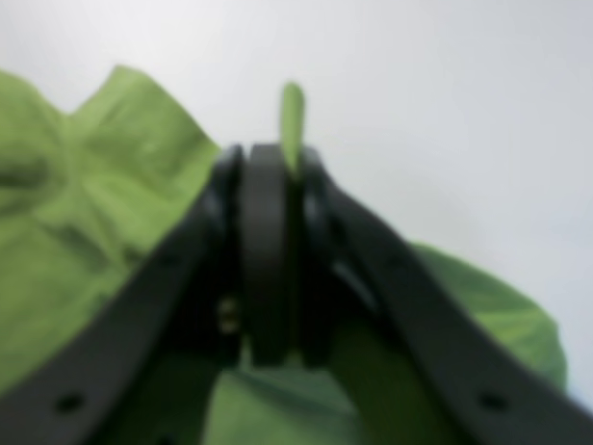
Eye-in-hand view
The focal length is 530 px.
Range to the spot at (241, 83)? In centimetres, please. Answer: Approximately 18.7 centimeters.
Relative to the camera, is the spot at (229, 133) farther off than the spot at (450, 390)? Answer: Yes.
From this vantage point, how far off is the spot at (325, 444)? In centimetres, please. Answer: Approximately 16.5 centimeters.
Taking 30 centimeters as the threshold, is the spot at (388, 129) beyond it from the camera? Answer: No.
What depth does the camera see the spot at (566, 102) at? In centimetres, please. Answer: Approximately 17.8 centimeters.
